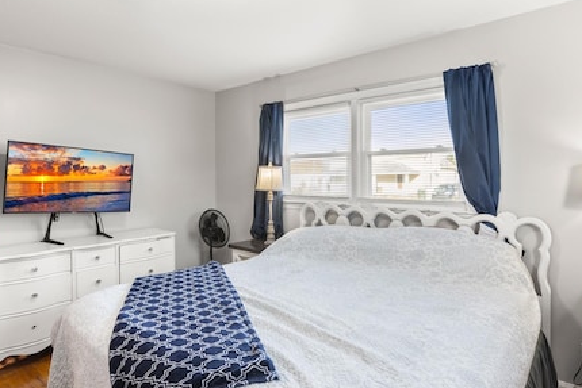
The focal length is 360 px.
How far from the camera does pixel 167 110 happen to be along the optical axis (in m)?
4.13

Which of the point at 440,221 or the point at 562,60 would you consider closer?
the point at 562,60

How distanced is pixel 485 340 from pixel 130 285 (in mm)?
1873

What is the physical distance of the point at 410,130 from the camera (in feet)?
10.0

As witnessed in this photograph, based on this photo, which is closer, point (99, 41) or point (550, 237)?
point (550, 237)

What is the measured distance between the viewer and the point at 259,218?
157 inches

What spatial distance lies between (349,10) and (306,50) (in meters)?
0.80

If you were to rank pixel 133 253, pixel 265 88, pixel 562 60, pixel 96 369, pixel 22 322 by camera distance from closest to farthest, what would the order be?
pixel 96 369
pixel 562 60
pixel 22 322
pixel 133 253
pixel 265 88

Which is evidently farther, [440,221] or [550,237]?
[440,221]

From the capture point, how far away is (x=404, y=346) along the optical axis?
4.70 feet

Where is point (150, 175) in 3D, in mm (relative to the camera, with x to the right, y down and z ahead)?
(-1570, -217, 4023)

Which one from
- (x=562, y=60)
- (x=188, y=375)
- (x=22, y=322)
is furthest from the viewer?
(x=22, y=322)

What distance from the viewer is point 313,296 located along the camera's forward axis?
2053mm

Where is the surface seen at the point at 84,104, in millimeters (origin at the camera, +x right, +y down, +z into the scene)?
(-2012, -875, 3476)

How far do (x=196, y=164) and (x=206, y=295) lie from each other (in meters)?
2.76

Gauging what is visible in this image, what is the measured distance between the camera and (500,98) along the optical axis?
8.42 ft

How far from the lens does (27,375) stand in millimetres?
2689

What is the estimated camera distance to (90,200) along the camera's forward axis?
3.37 metres

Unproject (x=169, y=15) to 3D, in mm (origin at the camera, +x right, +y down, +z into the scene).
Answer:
(-838, -1239, 2445)

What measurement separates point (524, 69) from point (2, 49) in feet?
13.4

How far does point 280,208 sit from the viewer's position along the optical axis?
386 cm

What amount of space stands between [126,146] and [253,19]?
6.88ft

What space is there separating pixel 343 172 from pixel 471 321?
6.66ft
